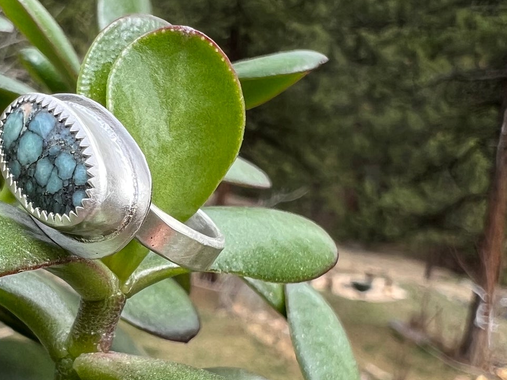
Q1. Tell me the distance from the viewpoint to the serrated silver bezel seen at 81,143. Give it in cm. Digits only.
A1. 7.5

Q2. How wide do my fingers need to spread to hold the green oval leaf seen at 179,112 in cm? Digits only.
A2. 1.3

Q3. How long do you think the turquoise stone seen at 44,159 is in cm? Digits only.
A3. 1.1

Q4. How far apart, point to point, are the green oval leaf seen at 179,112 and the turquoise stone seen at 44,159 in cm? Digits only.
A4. 1.8

